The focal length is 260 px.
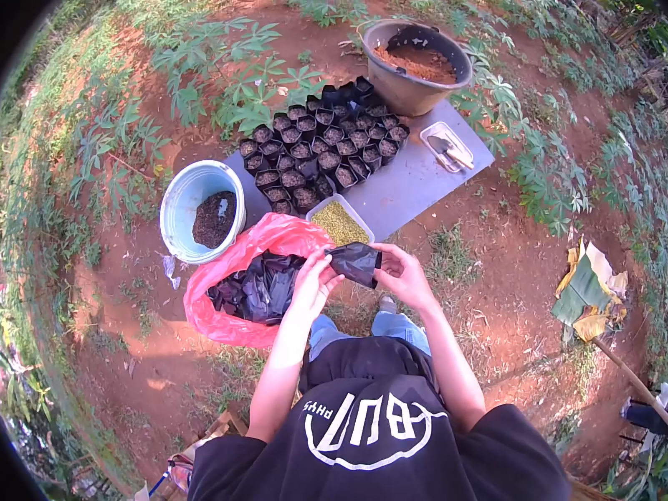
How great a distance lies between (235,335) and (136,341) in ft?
5.094

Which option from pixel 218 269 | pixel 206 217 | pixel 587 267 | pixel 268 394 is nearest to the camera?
pixel 268 394

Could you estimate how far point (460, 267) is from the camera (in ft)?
4.750

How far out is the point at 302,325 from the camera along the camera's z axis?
0.444m

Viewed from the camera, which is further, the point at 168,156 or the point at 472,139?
the point at 168,156

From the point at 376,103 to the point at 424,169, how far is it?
0.255 metres

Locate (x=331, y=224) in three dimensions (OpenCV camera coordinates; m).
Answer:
(-0.008, -0.073, 0.704)

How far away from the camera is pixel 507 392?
54.71 inches

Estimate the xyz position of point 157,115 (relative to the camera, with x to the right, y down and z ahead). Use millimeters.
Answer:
(-1783, -1329, 1825)

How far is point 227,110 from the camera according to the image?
3.816ft

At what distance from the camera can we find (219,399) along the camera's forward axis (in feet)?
4.474

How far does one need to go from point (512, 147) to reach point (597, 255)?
133.9 cm

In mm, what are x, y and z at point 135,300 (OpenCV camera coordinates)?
(-1484, 348, 1456)

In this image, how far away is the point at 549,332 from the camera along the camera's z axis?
4.715 ft

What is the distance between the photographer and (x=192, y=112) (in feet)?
3.848

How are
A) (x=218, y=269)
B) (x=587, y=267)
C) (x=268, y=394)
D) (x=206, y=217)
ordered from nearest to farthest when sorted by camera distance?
(x=268, y=394) < (x=218, y=269) < (x=206, y=217) < (x=587, y=267)

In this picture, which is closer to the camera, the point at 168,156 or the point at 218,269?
the point at 218,269

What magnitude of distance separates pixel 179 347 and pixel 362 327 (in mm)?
1255

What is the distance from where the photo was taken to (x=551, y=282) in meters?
1.463

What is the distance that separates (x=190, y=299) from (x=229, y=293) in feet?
0.395

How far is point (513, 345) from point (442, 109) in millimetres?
1672

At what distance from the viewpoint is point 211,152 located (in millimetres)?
1558

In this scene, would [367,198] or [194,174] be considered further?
[367,198]
